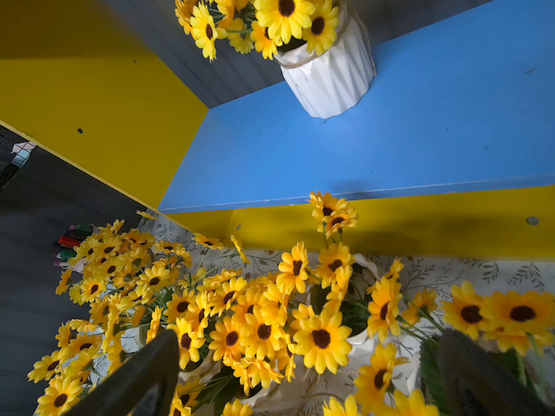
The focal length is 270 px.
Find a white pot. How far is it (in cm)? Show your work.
Pixel: (329, 81)
Opposite edges: (296, 95), (368, 38)
Size in the image = √((368 − 296)² + (95 − 38)²) = 92 px
Actual size ≈ 9.2 cm
Distance from the camera = focal length × actual size / size in the image = 270 × 9.2 / 92 = 27.0 cm
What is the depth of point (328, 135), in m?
0.296
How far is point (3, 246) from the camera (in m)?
0.555
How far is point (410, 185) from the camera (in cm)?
21.5
